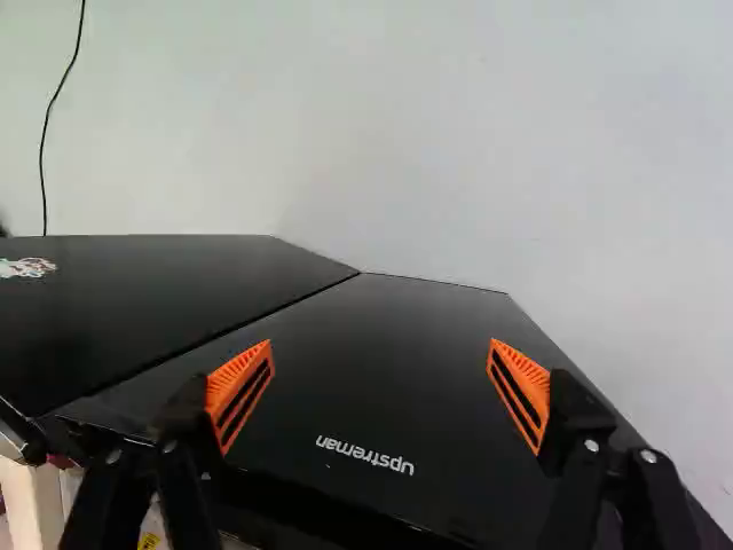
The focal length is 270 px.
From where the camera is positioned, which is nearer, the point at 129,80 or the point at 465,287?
the point at 465,287

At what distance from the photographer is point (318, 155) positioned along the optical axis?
91.0 cm

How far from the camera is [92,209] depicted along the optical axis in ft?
4.03

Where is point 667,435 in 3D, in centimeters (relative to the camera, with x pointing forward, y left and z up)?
(79.0, -86.2, -44.4)

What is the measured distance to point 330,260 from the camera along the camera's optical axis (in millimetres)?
928

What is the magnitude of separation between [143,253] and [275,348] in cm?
38.6

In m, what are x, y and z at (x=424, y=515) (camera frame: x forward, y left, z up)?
(0.149, -0.025, -0.125)

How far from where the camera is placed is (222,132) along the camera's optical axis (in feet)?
3.23

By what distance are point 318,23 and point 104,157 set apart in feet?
3.55

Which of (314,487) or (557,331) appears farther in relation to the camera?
(557,331)

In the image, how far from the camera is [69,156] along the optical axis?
120.7cm

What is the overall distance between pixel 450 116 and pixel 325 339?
0.76m

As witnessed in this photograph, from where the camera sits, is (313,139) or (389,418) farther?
(313,139)

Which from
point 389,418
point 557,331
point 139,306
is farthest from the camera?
point 557,331

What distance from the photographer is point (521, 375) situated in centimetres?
13.9

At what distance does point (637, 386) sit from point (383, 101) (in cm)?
113.5

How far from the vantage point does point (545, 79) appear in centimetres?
71.3

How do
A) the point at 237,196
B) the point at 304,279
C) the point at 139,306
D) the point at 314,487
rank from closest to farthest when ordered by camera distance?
1. the point at 314,487
2. the point at 139,306
3. the point at 304,279
4. the point at 237,196

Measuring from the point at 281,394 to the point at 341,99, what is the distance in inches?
36.53

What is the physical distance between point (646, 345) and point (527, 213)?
0.50m

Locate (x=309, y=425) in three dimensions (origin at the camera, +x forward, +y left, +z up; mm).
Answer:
(203, 51, -103)

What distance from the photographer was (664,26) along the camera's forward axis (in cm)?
62.3

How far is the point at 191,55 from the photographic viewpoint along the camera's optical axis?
962mm
